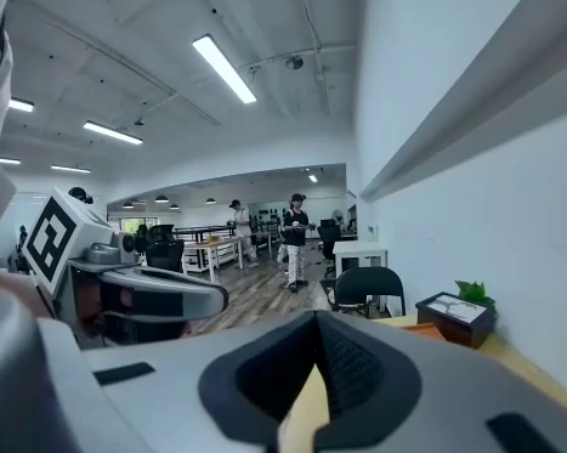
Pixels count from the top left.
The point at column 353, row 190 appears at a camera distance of 312.1 centimeters.
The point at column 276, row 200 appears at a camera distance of 486.2 centimeters.
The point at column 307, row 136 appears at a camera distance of 328.2 centimeters.
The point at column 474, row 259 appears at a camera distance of 45.4 centimeters.
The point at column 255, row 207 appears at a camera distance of 501.0 centimeters.
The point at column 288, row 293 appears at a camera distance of 273.9 centimeters.
